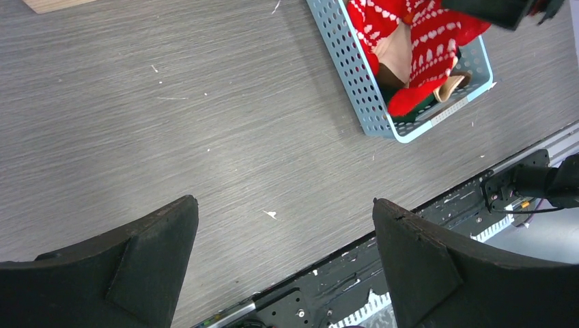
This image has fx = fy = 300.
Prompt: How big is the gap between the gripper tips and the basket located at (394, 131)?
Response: 11 in

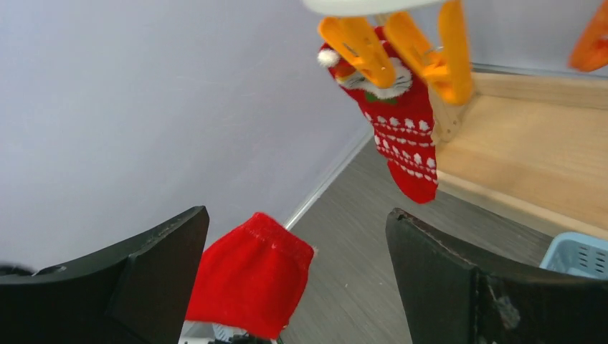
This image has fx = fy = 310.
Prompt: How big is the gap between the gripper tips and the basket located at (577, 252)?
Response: 16 in

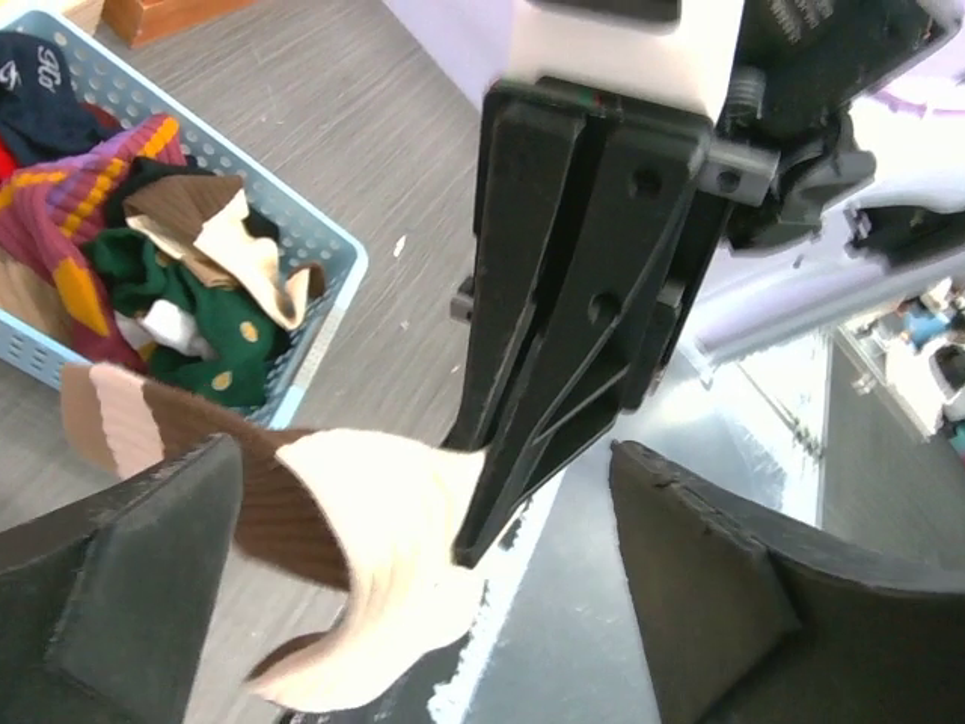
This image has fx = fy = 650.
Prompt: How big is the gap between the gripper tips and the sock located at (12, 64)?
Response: 17 in

